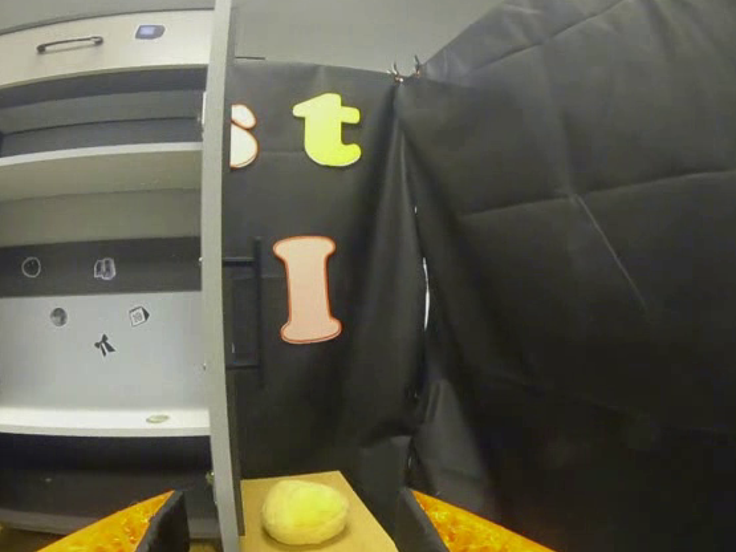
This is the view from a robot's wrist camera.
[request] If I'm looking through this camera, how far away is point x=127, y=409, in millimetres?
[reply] Roughly 571 mm.
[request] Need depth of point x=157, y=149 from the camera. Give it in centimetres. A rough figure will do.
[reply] Roughly 49 cm.
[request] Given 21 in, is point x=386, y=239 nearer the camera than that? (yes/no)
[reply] No.
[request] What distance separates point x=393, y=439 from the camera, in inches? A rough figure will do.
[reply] Roughly 41 in.
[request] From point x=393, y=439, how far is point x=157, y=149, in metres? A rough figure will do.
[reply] Roughly 0.95 m.
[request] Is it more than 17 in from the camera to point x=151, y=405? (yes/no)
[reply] Yes.
